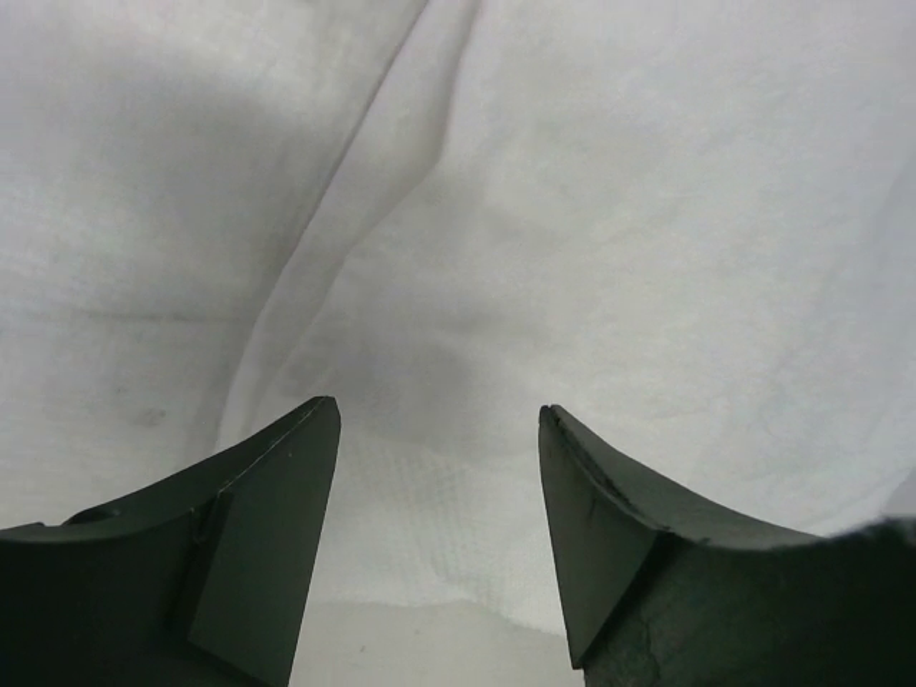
Query: Give the lateral move that would center the gripper on the cloth at (631,213).
[A] left by 7.0 cm
[B] right by 7.0 cm
Result: [B]
Query: What forward distance along the tool axis separates the fingertips from the cloth at (631,213)?
[A] 9.2 cm
[B] 79.3 cm
[C] 38.7 cm
[D] 18.9 cm
Result: [A]
